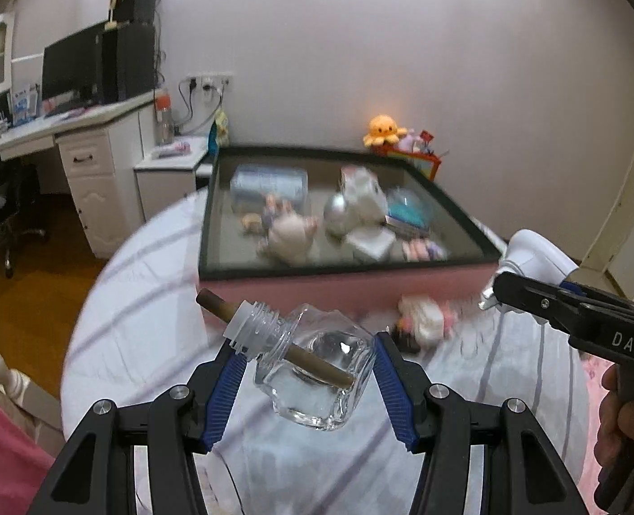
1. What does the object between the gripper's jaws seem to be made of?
It seems to be made of clear glass or plastic.
2. Next: the point at (140, 270) or the point at (232, 53), which is closer to the camera? Answer in JSON.
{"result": "point at (140, 270)"}
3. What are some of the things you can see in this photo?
Gripper, clear bottle, brown stick, open box, small toys, table, desk, monitor, cabinet, hand
4. Camera distance of the point at (87, 377) (mm)? Answer in JSON.
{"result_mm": 131}
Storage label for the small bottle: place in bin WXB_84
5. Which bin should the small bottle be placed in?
The small bottle should be placed in bin WXB_84.
6. How far away from the viewer does the spot at (142, 322) sit (mm)? Answer in JSON.
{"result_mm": 178}
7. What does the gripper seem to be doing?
It seems to be picking up or moving a small container with a brown stick in it.
